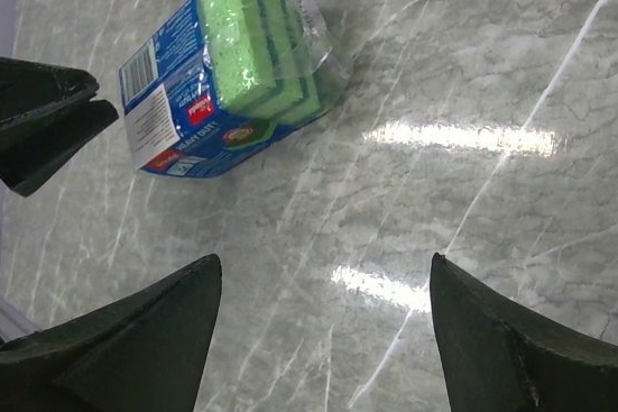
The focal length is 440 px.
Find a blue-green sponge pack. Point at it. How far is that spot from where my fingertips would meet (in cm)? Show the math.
Where the fingertips would meet: at (322, 268), depth ≈ 14.9 cm
Blue-green sponge pack: at (246, 64), depth ≈ 22.1 cm
Forward = object depth − fingertip depth = 22.1 − 14.9 = 7.2 cm
Right of the fingertips ≈ -4.1 cm
Down from the fingertips ≈ -9.3 cm
Distance = √(forward² + right² + down²) = √(7.2² + (-4.1)² + (-9.3)²) = 12.5 cm
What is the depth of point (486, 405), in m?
0.091
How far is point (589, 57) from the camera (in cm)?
18.9
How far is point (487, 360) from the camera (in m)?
0.089
